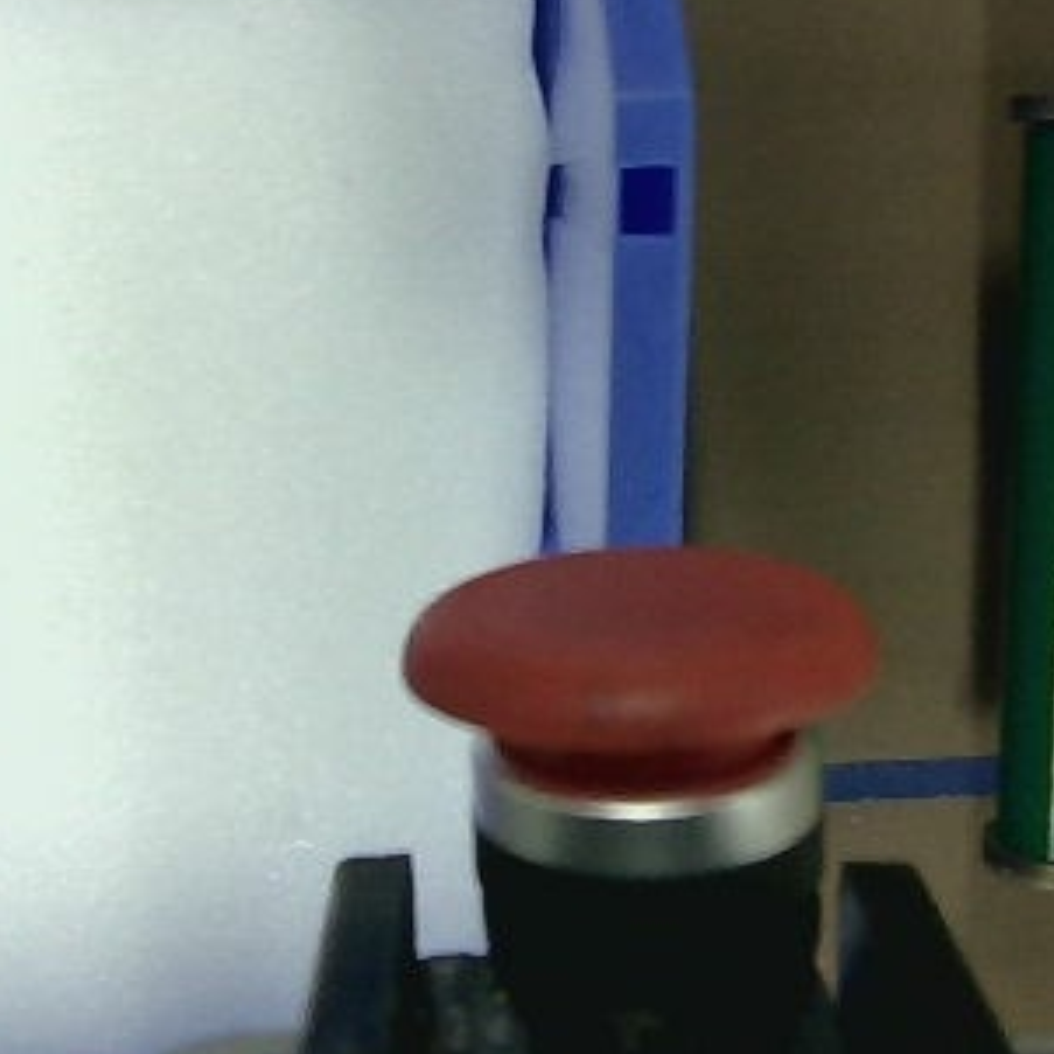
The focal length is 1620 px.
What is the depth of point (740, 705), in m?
0.122
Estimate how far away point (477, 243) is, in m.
0.345
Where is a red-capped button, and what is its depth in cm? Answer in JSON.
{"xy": [667, 663], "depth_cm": 12.3}
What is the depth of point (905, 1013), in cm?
12.8
